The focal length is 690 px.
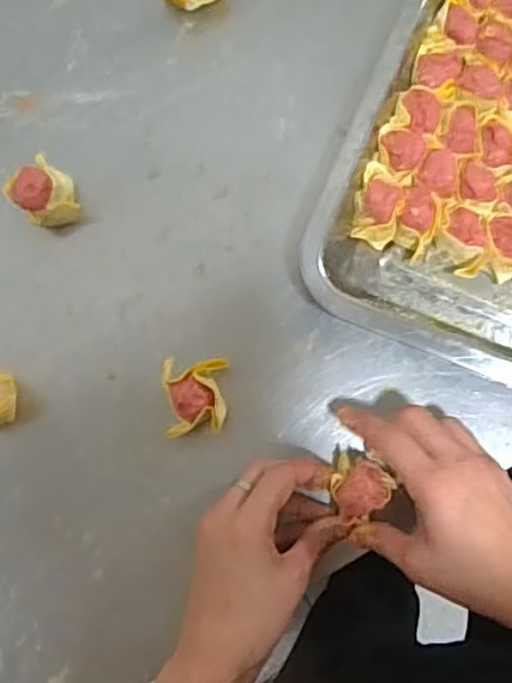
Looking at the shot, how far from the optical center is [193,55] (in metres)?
0.484

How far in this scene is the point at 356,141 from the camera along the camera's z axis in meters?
0.418

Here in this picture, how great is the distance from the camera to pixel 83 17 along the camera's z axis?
1.635 ft

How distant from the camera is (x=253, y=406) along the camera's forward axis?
0.451 meters

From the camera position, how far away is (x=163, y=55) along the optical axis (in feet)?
1.594

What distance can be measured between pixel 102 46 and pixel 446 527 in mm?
388

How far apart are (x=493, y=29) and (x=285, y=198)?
16.5 cm

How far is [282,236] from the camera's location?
46.1cm

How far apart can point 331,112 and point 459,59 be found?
0.087 metres

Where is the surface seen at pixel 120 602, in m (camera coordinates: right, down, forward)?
(-0.084, 0.164, 0.435)

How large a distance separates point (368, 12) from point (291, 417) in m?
0.274

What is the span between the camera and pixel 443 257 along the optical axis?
1.448 ft

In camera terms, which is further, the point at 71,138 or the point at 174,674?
the point at 71,138

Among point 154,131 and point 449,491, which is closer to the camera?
point 449,491

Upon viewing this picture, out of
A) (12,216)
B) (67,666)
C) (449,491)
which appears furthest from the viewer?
(12,216)

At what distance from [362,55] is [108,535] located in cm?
35.4

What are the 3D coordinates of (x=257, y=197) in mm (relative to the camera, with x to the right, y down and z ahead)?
(2, -95, 465)

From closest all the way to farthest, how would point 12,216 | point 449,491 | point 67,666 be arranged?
point 449,491 → point 67,666 → point 12,216

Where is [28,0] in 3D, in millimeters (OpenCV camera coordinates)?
(-152, -231, 499)

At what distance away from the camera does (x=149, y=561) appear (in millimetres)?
438

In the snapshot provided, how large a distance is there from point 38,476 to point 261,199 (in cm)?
23.1

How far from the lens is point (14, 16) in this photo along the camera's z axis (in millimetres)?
498
